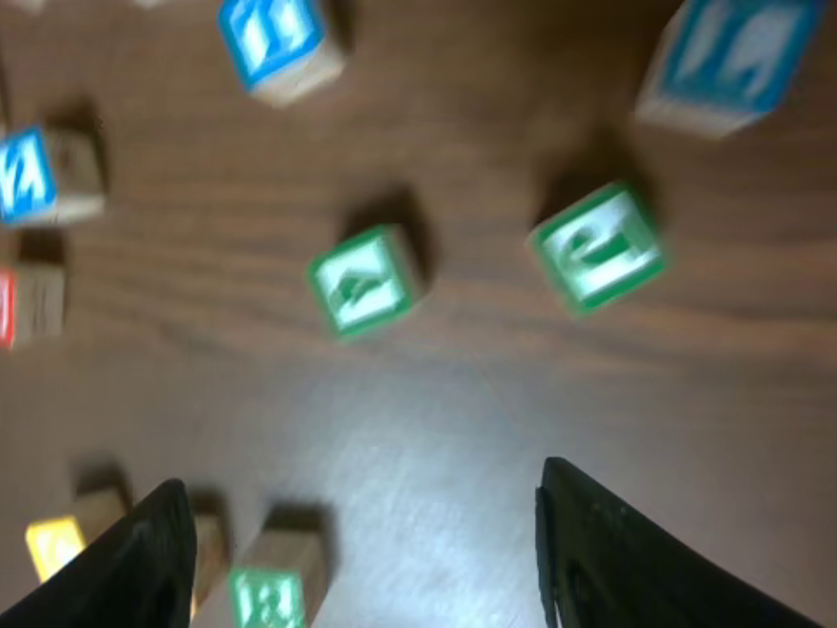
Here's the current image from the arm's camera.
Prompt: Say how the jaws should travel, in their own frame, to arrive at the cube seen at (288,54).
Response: 2.1cm to the left, 7.1cm up, 13.4cm forward.

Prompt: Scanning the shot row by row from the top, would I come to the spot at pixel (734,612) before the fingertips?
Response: No.

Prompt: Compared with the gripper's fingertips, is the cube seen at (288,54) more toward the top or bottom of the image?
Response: Top.

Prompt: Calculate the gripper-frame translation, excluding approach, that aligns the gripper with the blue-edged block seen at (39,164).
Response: 12.4cm to the left, 3.2cm up.

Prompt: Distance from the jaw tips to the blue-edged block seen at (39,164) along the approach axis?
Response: 15.4cm.

